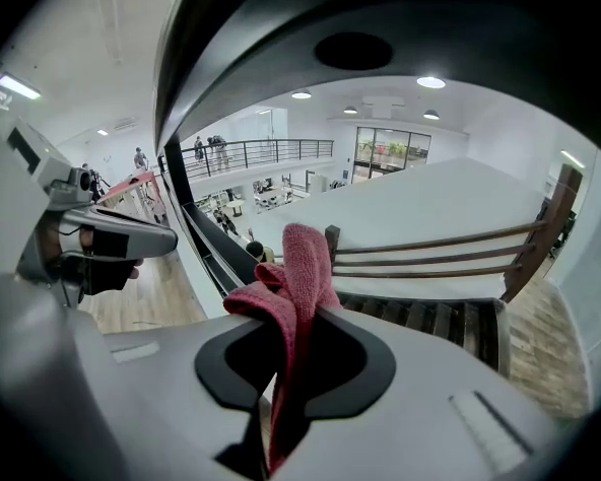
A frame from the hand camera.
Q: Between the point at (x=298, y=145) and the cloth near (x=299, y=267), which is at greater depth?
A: The farther one is the point at (x=298, y=145).
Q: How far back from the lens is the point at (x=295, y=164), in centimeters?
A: Somewhere near 515.0 cm.
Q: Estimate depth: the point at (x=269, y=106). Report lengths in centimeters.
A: Approximately 359.7 cm.
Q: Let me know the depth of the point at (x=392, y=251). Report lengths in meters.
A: The point at (x=392, y=251) sits about 1.292 m away.
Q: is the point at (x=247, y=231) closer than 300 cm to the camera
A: No.
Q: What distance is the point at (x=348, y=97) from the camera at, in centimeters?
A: It's about 397.1 cm away.
